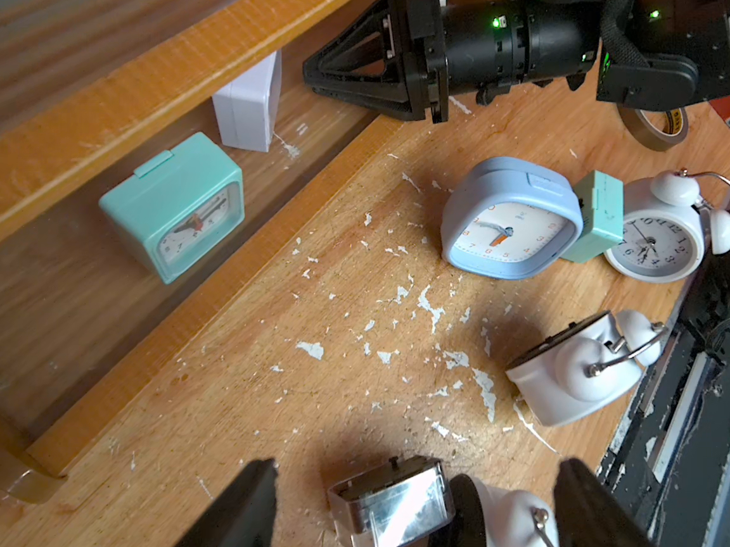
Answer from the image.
end effector approach distance the teal cube clock @ (172, 211) - 12.5 centimeters.
L/R of the teal cube clock @ (172, 211) w.r.t. gripper - Left.
in-hand camera vertical offset from the tool axis to the teal cube clock @ (172, 211) - 0.6 centimeters up.
